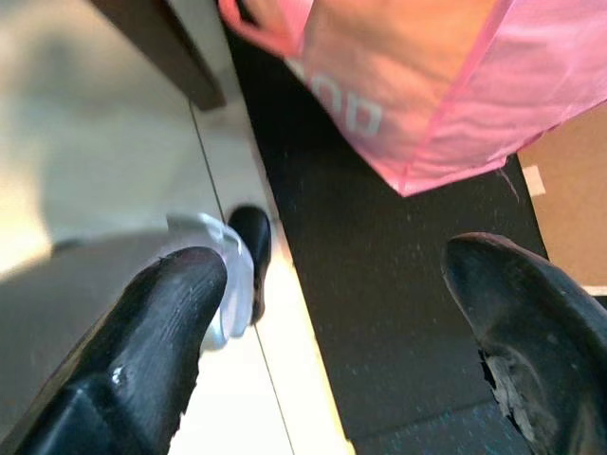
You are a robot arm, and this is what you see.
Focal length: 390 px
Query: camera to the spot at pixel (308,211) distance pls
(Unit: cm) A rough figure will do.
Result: Approximately 60 cm
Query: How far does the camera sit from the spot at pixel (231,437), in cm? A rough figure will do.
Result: Approximately 63 cm
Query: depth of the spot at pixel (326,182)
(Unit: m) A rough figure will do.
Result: Approximately 0.60 m
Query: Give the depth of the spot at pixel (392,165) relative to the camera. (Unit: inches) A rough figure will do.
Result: Approximately 17 in
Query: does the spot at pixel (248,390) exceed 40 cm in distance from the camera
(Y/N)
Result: Y
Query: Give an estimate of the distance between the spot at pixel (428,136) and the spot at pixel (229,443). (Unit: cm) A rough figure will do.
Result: Approximately 57 cm
